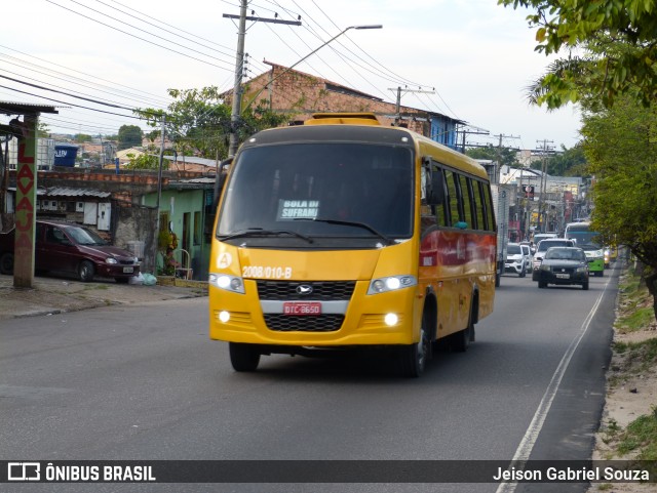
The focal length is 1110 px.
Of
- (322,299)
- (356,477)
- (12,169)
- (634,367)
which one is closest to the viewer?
(356,477)

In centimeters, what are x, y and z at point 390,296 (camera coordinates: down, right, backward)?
(55, 68, -1212)

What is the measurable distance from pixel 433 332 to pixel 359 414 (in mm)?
3611

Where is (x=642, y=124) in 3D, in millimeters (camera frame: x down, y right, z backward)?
(-2040, 5237, -18609)

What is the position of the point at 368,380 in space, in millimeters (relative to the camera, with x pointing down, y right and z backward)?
(1559, 458, -12922)

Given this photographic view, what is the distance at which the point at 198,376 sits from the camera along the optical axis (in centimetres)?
1283

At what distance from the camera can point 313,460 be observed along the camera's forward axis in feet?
26.8

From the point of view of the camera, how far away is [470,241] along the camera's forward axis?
16672 millimetres

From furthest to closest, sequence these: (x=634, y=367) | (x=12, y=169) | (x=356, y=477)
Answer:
(x=12, y=169) → (x=634, y=367) → (x=356, y=477)

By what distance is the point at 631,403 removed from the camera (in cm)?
1223

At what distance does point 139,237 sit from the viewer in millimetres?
36156

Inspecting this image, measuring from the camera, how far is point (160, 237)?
36.8 m

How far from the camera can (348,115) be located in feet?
48.1

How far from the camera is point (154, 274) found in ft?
118

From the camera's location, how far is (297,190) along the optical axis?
12781mm

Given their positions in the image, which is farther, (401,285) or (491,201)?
(491,201)

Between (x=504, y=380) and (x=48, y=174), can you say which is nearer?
(x=504, y=380)

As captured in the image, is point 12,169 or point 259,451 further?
point 12,169

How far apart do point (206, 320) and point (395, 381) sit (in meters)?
10.0

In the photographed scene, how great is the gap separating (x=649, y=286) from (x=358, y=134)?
9.31 metres

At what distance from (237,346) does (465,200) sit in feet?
16.3

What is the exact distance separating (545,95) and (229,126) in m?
24.8

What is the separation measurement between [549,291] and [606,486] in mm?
34210
